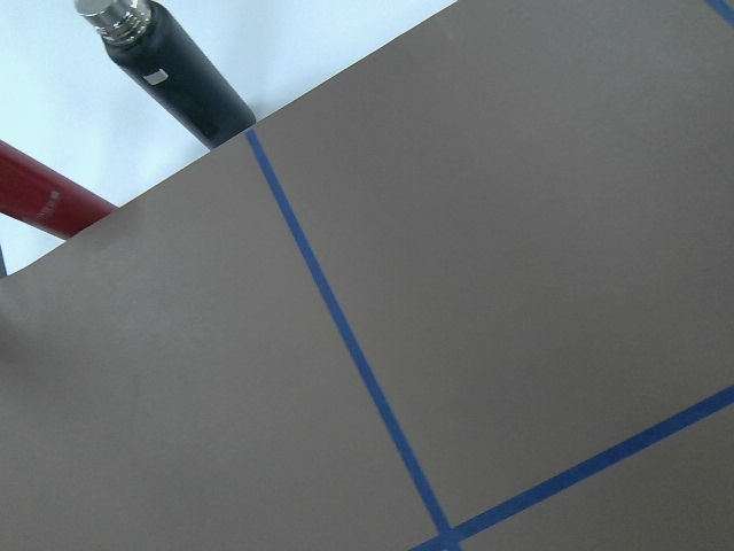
**Question:** Which lies at the greater depth: the spot at pixel [446, 183] or the spot at pixel [380, 22]?
**Answer:** spot at pixel [380, 22]

**Question:** In this picture, how far from the camera is the spot at pixel [384, 470]? Report lengths in inches. Just the number.
**Answer:** 16

**Question:** Say the depth of the spot at pixel [446, 172]. Report lengths in inches. Just the number.
**Answer:** 18

**Question:** Depth check: is the spot at pixel [602, 396] in front of the spot at pixel [344, 254] from the camera's point of view? Answer yes or no.
**Answer:** yes

**Question:** How much is the distance from the spot at pixel [380, 22] to the spot at pixel [446, 183]? Report lengths in inches. Just the number.
**Answer:** 11

**Question:** From the camera, how far is the spot at pixel [376, 498]? Report lengths in inches. Just the number.
**Answer:** 16

**Question:** I want to know how far the spot at pixel [344, 254] is from the spot at pixel [376, 498]. Report lengths in inches. Just the number.
**Answer:** 8

